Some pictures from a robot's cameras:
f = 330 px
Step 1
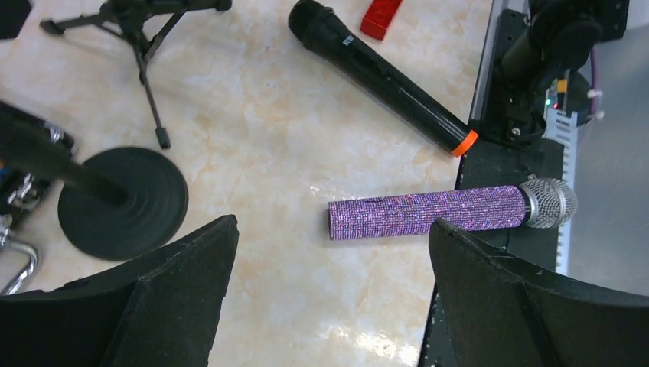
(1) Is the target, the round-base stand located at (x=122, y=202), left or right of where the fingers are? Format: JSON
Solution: {"result": "left"}
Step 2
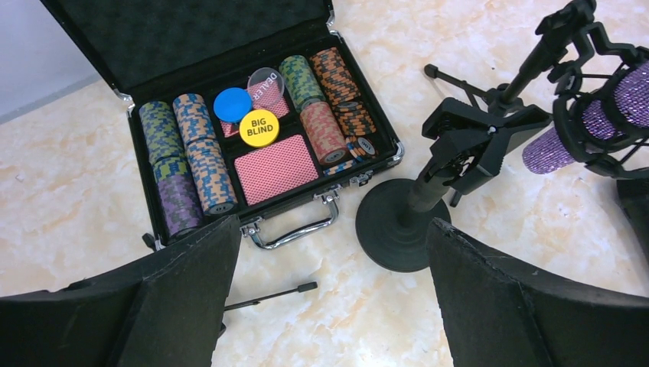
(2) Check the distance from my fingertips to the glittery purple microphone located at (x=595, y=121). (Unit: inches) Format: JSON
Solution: {"result_in": 8.1}
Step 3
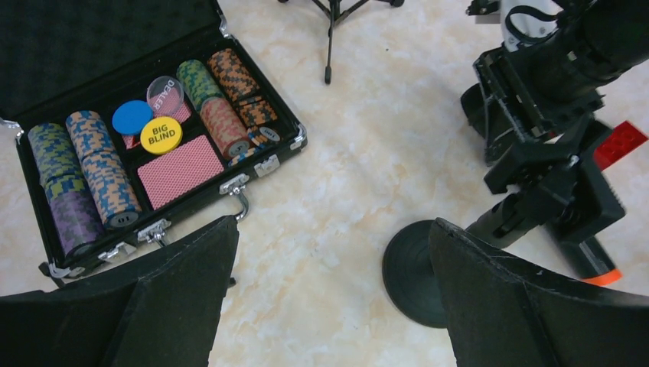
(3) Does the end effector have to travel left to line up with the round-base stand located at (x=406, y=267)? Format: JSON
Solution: {"result": false}
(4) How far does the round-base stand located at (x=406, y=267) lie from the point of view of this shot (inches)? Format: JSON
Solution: {"result_in": 13.3}
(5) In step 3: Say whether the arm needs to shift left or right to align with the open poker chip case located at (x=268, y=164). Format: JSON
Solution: {"result": "left"}
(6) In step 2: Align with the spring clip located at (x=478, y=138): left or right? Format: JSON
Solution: {"result": "right"}
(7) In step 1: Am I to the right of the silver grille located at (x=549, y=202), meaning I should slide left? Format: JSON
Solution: {"result": false}
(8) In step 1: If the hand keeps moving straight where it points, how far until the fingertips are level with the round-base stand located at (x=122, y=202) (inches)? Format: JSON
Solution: {"result_in": 3.7}
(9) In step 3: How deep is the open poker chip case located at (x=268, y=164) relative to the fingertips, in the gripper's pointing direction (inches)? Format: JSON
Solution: {"result_in": 6.8}
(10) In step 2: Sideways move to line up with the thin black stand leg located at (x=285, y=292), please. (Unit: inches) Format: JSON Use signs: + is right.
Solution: {"right_in": -1.9}
